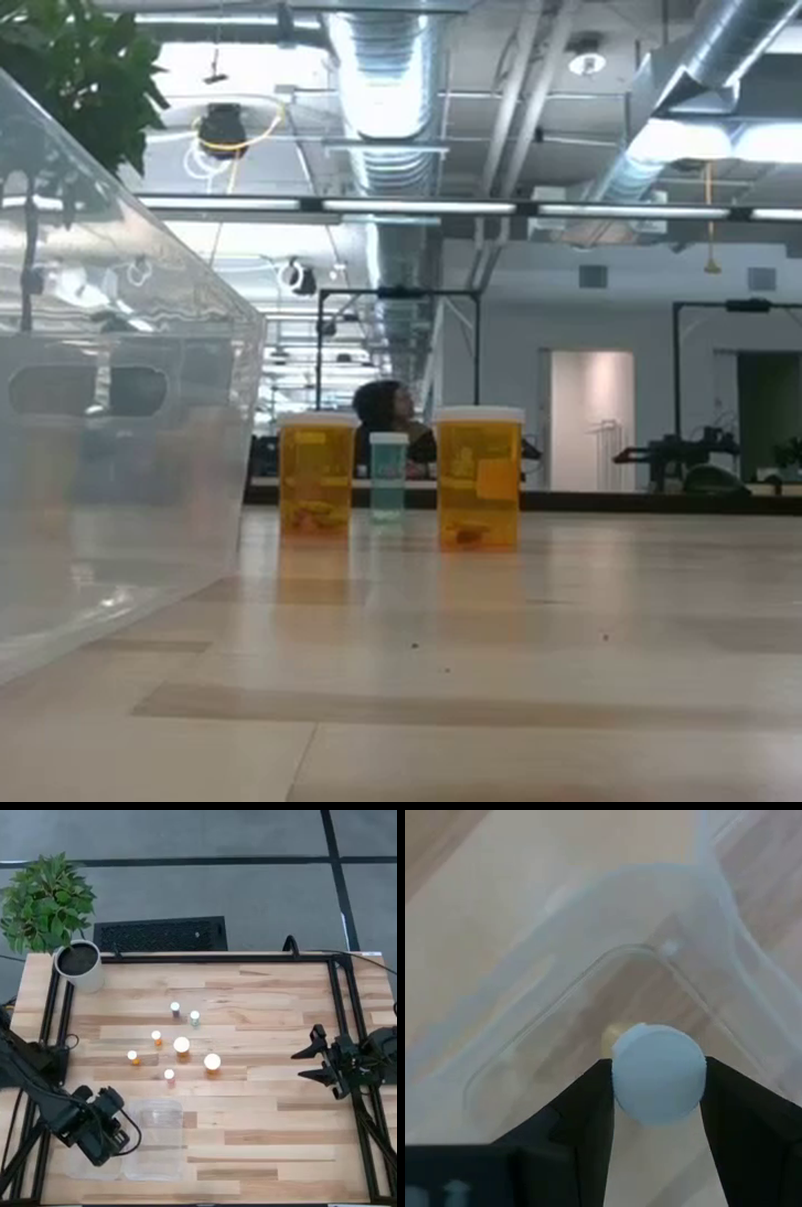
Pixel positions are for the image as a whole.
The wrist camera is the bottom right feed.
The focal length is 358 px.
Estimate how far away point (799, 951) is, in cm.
16.4
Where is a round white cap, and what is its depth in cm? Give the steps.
Position in the image: (659, 1073)
Endpoints: (653, 1024), (657, 1125)
Apparent size = √((657 − 653)² + (1125 − 1024)²) = 101 px
Physical size ≈ 2.7 cm
Depth = focal length × physical size ÷ apparent size = 358 × 2.7 ÷ 101 = 9.6 cm
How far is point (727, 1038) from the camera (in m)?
0.168
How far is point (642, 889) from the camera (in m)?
0.159
